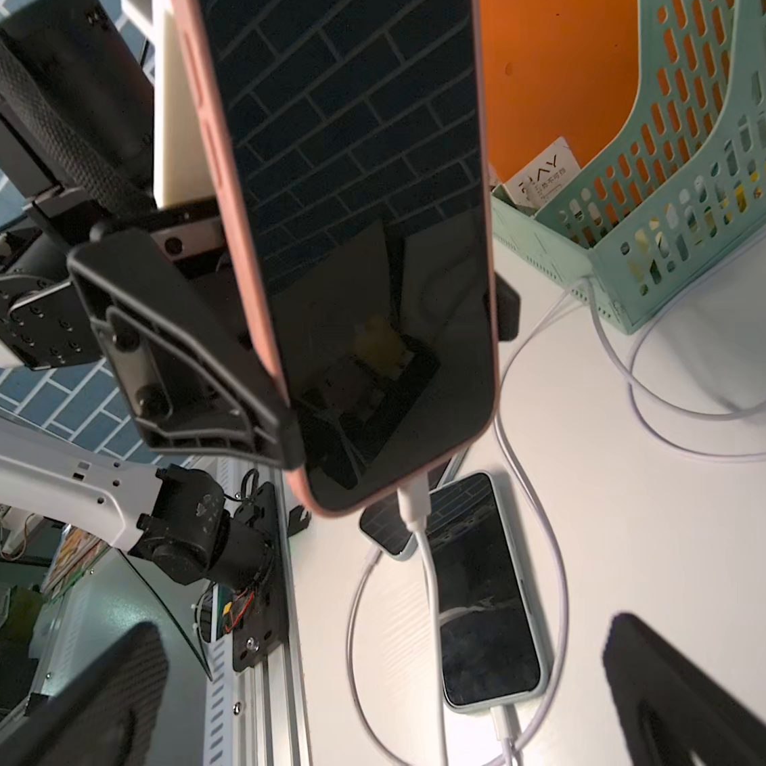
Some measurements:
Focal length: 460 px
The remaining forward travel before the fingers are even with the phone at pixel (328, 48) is 4 centimetres.
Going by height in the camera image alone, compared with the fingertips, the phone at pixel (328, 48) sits higher.
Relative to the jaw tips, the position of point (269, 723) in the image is lower.
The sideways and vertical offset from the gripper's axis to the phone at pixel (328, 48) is 1 centimetre to the left and 10 centimetres up.
